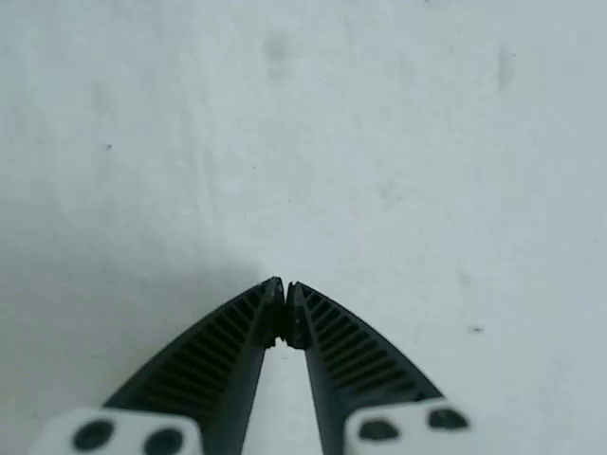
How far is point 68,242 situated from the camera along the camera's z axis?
141 mm

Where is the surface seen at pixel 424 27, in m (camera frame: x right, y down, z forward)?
(0.053, -0.081, 0.181)

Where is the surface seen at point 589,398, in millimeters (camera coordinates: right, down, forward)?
(160, 98, 236)

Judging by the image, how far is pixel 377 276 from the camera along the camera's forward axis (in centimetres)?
18.3

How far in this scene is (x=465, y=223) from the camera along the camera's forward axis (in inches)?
7.75

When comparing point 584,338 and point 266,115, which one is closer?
point 266,115

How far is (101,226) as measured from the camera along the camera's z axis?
0.144 m

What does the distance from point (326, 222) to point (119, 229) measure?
0.077 meters

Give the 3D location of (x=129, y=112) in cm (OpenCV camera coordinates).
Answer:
(-5.6, -3.6, 14.4)

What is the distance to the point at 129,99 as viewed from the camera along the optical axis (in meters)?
0.144

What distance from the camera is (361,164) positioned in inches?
6.94

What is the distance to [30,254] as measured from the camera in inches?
5.42

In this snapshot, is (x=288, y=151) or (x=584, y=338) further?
(x=584, y=338)

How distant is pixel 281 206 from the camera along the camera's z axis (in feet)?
0.543

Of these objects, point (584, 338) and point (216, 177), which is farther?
point (584, 338)

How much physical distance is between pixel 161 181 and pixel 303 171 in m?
0.053

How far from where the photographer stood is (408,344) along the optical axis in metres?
0.191

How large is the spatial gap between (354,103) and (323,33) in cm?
2.9

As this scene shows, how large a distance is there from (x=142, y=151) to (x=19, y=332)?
7.0cm

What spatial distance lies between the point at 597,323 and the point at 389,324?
0.428 feet
